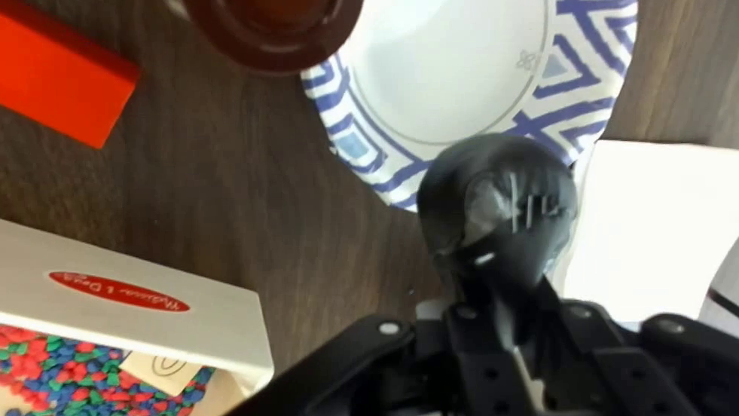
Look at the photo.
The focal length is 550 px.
What's nearer the camera in this picture, the spot @ (x=581, y=44) or the spot at (x=300, y=44)? The spot at (x=300, y=44), I think.
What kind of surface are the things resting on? They are resting on a dark brown surface with a wood grain look.
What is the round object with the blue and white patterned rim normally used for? Serving or holding food
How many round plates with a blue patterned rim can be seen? Just one
Can you measure the spot @ (x=83, y=270) to the spot @ (x=581, y=44) (cm)? Round it. I get 24 centimetres.
Find the distance between the spot at (x=317, y=254) and the spot at (x=433, y=214). In cm, please. Round it. roughly 15 centimetres
